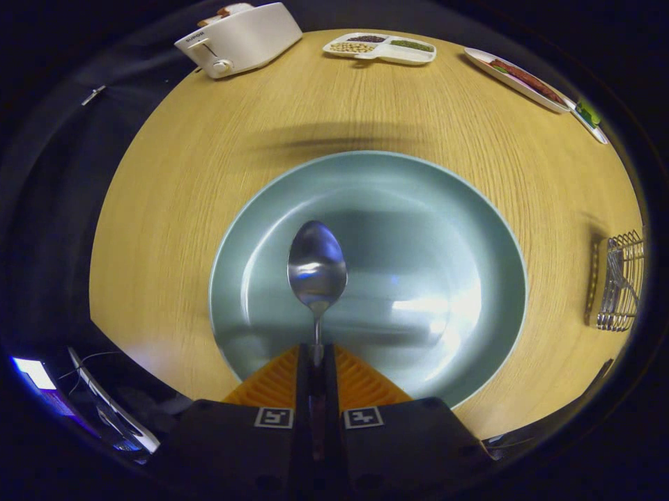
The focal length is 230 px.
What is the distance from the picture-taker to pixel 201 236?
0.571 feet

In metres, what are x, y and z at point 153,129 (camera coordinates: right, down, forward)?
(-0.309, -0.252, 0.245)

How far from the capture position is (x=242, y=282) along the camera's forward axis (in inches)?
5.77

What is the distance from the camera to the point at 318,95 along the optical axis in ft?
0.605

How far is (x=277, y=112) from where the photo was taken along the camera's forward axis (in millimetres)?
188

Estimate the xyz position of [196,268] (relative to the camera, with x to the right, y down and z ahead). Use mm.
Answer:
(-118, 17, 170)

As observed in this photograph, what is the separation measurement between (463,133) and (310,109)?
143mm

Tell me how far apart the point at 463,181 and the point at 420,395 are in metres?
0.163

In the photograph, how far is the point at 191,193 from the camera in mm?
186

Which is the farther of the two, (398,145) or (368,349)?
(398,145)

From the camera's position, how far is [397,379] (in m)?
0.128

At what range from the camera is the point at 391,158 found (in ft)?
0.406

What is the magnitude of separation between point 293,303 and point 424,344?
9.3cm

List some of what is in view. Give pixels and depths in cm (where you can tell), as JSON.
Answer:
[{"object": "spoon", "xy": [317, 268], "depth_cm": 13.3}, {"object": "white divided tray", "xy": [380, 49]}, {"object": "wire cutlery holder", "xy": [620, 282]}, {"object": "white toaster", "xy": [240, 37]}, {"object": "plate", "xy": [460, 229], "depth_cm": 13.2}, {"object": "long white dish", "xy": [516, 76]}]

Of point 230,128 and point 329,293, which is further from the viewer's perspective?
point 230,128

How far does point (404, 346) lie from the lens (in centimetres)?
13.2

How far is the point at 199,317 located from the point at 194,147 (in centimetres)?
21.2
